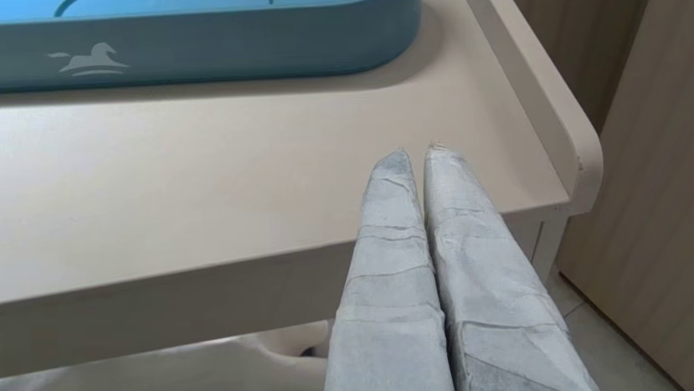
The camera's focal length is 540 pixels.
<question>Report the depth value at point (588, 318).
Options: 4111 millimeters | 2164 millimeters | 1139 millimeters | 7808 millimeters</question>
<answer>1139 millimeters</answer>
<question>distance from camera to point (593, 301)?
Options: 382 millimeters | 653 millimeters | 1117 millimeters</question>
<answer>1117 millimeters</answer>
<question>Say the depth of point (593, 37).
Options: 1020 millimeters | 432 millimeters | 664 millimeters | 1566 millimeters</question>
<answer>1020 millimeters</answer>
